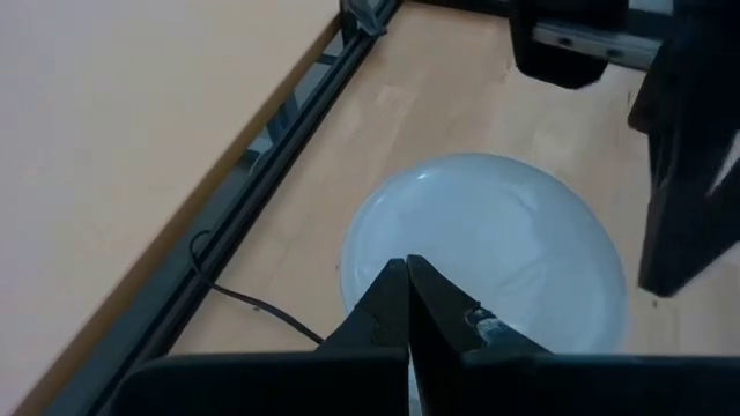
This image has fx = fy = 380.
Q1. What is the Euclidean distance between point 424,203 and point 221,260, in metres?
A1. I'd say 0.228 m.

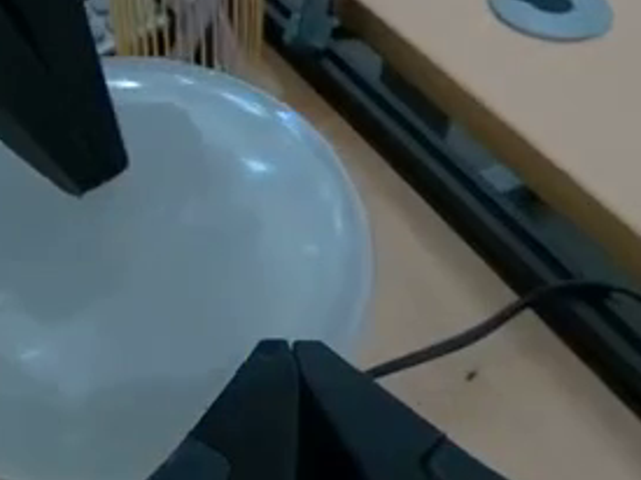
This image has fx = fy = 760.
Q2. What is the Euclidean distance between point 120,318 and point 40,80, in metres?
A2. I'd say 0.044 m.

